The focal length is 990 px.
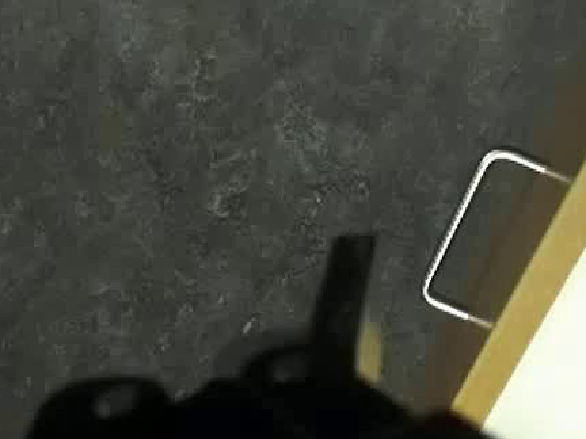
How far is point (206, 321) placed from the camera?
1.67 m

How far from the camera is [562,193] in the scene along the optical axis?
0.42 m

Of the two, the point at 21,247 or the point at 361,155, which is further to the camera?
the point at 21,247

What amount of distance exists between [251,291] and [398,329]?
0.24 m

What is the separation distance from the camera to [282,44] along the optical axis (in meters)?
1.35

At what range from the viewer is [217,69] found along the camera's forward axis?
1.41 metres

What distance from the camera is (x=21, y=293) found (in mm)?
1769

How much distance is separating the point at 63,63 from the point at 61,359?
577mm

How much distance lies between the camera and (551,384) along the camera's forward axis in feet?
1.96

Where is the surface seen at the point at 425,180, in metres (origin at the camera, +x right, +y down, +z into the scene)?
(0.187, -0.054, 1.395)

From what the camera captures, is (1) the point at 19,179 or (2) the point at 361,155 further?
(1) the point at 19,179

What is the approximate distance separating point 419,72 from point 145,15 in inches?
15.27

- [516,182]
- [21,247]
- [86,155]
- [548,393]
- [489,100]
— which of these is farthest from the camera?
[21,247]

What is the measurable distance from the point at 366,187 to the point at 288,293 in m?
0.25

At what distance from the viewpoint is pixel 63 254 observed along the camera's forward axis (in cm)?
168.9

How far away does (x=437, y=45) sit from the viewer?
1280mm

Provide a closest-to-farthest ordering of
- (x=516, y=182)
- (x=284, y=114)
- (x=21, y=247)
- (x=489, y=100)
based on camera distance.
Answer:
(x=516, y=182)
(x=489, y=100)
(x=284, y=114)
(x=21, y=247)

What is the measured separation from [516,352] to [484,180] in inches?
4.08

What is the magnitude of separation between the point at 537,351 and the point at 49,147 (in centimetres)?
113.3

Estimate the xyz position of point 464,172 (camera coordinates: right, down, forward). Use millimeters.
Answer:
(239, -65, 1366)

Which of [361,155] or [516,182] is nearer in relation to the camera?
[516,182]

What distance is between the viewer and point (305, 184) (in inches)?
57.57

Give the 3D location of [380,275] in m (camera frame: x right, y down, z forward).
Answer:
(0.133, 0.084, 1.506)
